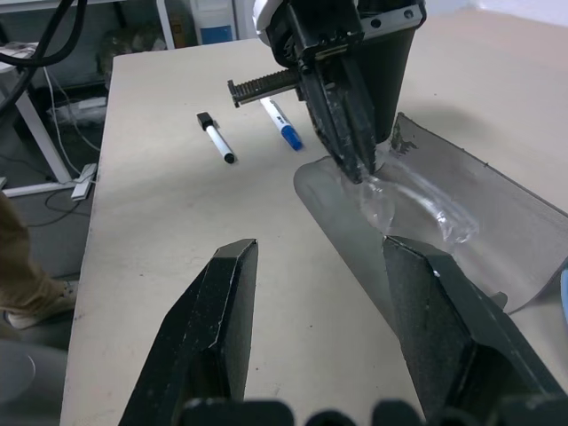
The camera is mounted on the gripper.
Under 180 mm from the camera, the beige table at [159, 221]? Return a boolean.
False

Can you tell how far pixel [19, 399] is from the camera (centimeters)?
~31.1 cm.

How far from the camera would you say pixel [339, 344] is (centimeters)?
~18.0 cm.

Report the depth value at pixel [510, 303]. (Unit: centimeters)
~19.2 cm.

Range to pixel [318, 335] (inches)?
~7.3 in.

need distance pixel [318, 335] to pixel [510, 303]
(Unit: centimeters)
~10.9 cm.

